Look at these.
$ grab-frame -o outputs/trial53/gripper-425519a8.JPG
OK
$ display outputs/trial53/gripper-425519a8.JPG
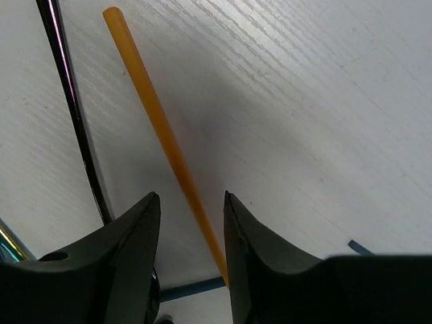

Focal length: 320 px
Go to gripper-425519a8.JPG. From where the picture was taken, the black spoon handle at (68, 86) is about 13.7cm away.
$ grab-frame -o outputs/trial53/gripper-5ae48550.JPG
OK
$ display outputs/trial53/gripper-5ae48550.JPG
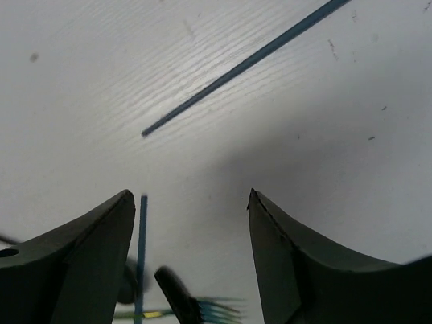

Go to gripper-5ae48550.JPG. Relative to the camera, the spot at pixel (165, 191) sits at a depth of 25.2cm.
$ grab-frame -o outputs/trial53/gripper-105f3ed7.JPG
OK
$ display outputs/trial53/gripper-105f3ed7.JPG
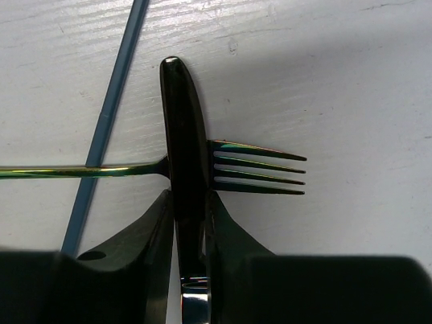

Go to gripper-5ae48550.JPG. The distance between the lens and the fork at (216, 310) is 26.7cm.
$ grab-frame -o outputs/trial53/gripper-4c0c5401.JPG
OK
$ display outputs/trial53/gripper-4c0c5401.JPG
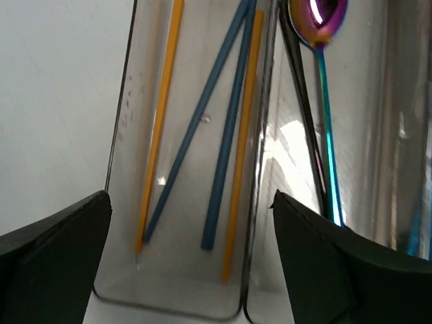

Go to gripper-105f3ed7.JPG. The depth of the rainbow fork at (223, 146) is 14.0cm.
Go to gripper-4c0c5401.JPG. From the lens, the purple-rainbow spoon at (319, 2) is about 20.3cm away.
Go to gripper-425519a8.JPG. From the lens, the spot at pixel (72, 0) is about 12.7cm away.
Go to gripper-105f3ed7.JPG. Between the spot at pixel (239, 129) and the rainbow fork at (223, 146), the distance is 1.0cm.
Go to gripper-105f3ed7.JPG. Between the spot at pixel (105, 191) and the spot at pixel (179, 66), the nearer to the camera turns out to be the spot at pixel (179, 66).
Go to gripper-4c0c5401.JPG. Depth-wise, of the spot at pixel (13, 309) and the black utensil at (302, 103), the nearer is the spot at pixel (13, 309).
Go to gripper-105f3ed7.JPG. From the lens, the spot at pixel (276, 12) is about 12.3cm away.
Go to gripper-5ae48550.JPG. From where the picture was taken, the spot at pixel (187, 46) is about 22.9cm away.
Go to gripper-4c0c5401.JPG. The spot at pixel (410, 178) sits 20.3cm from the camera.
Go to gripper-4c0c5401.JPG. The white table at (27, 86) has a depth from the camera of 24.3cm.
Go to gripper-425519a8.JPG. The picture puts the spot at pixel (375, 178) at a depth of 16.4cm.
